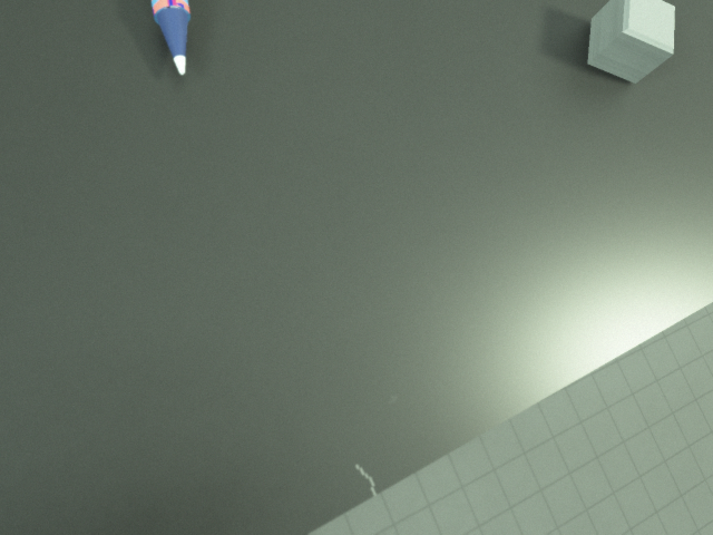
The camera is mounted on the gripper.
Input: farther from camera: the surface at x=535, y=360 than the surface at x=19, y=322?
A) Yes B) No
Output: A)
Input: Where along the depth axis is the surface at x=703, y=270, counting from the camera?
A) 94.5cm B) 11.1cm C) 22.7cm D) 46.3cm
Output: C)
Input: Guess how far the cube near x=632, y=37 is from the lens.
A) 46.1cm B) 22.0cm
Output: B)
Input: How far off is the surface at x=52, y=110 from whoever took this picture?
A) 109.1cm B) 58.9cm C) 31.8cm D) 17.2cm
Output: D)
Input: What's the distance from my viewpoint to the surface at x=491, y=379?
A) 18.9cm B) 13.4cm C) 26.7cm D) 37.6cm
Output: A)
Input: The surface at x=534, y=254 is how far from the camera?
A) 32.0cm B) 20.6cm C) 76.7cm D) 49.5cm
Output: B)
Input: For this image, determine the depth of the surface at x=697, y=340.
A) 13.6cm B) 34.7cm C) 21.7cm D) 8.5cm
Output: C)
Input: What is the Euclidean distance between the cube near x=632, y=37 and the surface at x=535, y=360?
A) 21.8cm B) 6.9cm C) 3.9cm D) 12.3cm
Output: D)
